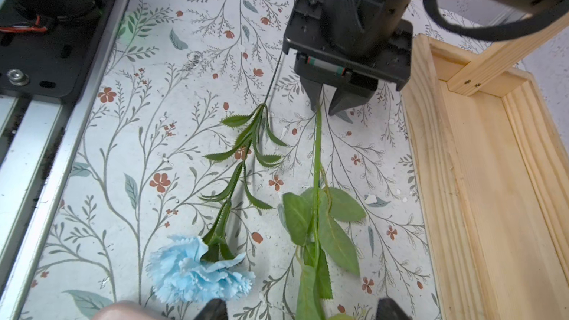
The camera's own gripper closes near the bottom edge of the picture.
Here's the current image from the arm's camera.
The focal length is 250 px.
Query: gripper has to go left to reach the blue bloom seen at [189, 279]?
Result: yes
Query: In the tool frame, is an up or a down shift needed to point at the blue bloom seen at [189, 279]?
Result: Down.
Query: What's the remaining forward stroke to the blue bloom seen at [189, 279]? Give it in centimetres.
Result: Approx. 5.2 centimetres.
